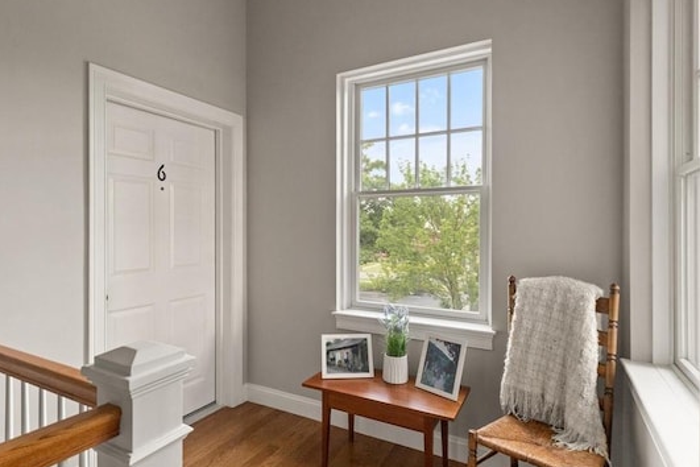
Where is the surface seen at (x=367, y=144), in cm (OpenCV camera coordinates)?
(11, -57, 261)

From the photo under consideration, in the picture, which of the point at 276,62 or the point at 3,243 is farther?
the point at 276,62

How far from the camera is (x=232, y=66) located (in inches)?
110

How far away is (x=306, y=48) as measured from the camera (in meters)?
2.67

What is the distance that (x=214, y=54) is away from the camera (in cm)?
264

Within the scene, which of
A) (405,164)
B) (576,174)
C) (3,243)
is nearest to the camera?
(3,243)

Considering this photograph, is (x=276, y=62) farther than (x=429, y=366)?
Yes

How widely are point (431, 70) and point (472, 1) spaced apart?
0.39 m

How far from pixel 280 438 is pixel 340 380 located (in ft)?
1.90

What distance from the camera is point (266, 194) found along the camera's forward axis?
2.83m

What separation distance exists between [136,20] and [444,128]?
5.90ft

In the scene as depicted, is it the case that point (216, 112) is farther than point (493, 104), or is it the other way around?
point (216, 112)

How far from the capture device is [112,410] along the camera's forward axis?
0.74 metres

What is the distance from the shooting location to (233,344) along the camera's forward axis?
2.82 m

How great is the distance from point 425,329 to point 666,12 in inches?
68.6

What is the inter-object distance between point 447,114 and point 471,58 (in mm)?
310

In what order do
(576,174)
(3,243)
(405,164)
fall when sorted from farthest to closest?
(405,164)
(576,174)
(3,243)

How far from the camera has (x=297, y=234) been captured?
272 cm

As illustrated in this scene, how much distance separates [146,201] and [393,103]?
158cm

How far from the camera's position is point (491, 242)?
2182 millimetres

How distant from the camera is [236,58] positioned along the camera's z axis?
2815mm

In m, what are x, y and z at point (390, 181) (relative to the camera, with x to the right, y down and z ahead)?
(0.25, -0.32, 2.53)

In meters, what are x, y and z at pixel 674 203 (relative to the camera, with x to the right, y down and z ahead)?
(1.25, -0.12, 1.63)
